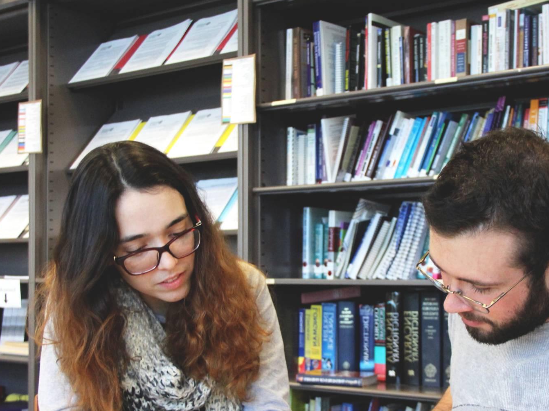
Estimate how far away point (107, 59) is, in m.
3.28
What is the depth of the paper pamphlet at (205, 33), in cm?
300.2
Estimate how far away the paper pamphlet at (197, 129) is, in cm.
303.1
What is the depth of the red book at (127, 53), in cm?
320.5
